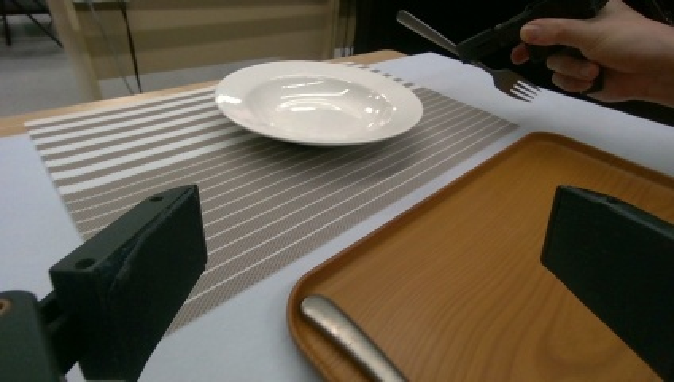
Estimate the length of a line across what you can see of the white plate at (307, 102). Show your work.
True size ≈ 20.6 cm
Opposite edges: (215, 96), (422, 111)
Size in pixels = √((422 − 215)² + (111 − 96)²) = 208 px
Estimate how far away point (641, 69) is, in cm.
31.8
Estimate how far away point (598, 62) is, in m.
0.334
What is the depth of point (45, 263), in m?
0.204
